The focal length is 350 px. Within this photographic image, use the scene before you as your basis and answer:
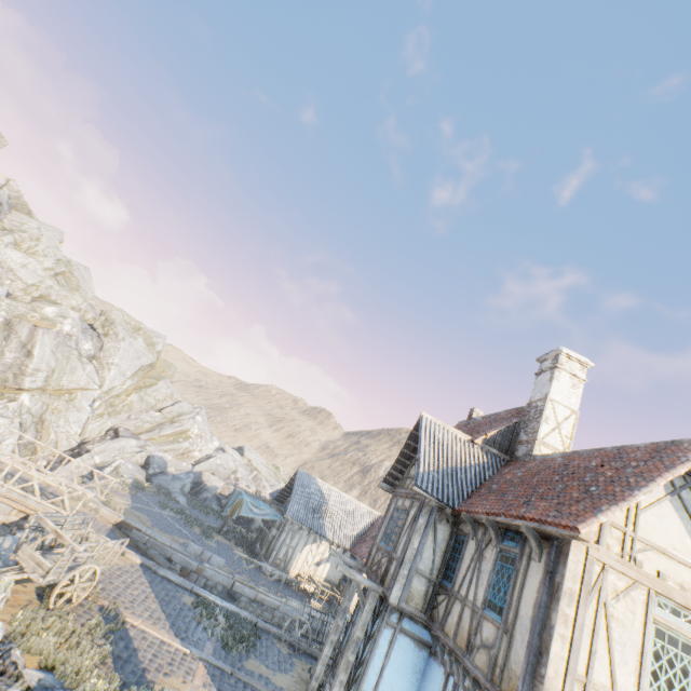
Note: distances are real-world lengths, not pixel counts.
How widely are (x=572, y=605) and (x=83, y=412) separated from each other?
3643cm

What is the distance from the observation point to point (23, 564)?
882 centimetres

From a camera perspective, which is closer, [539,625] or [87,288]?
[539,625]

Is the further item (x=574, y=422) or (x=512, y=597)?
(x=574, y=422)

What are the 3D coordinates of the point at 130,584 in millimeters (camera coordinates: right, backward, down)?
(-7554, -12117, 8387)

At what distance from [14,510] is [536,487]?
740 inches

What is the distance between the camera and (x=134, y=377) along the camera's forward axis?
118 feet

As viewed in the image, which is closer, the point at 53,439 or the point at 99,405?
the point at 53,439

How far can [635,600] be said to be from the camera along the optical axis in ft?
20.6

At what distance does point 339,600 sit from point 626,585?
20619 millimetres

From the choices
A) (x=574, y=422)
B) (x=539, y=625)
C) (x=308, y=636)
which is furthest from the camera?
(x=308, y=636)

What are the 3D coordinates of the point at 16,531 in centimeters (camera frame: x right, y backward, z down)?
(-1067, -1121, 604)

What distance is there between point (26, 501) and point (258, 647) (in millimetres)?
10607

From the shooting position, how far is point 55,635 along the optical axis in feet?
26.9

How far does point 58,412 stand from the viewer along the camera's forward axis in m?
29.1

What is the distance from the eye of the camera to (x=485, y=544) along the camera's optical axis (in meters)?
8.76

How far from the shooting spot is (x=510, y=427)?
46.9 feet

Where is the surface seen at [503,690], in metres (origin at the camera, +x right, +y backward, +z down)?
(2.83, -6.18, 6.17)

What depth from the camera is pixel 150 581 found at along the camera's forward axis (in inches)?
516

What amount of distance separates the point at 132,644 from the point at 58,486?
11.2 metres

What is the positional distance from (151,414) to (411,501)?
106 ft

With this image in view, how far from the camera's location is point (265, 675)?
11.2m

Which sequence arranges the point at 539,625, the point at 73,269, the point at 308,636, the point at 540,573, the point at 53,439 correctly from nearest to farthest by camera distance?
the point at 539,625
the point at 540,573
the point at 308,636
the point at 53,439
the point at 73,269
